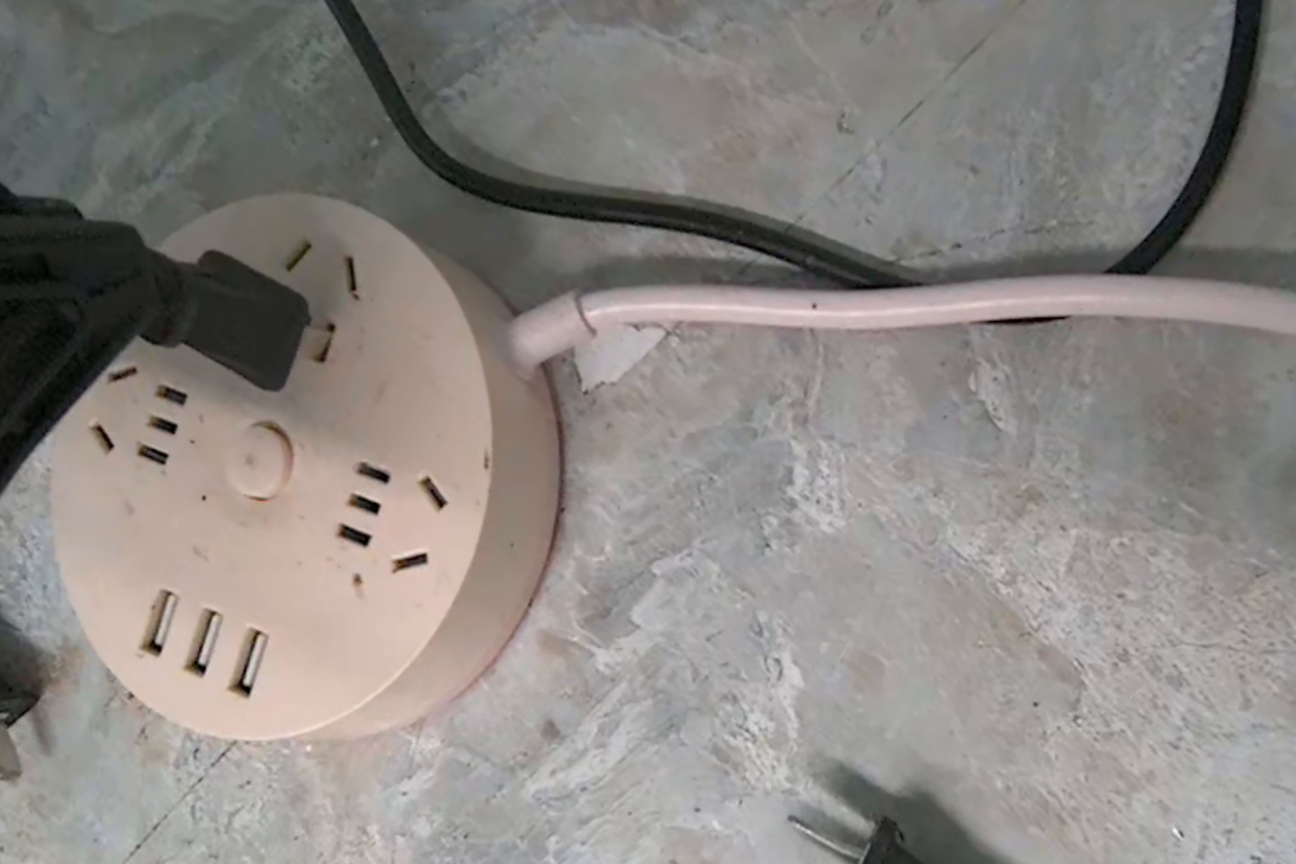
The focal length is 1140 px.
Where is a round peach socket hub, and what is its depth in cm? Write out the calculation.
Location: (302, 547)
Edge pixels: (178, 722), (440, 259)
Apparent size = √((440 − 178)² + (722 − 259)²) = 532 px
True size ≈ 10.6 cm
Depth = focal length × true size / apparent size = 1140 × 10.6 / 532 = 22.7 cm
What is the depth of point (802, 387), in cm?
24.3
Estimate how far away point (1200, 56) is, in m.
0.228
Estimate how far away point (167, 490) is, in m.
0.244
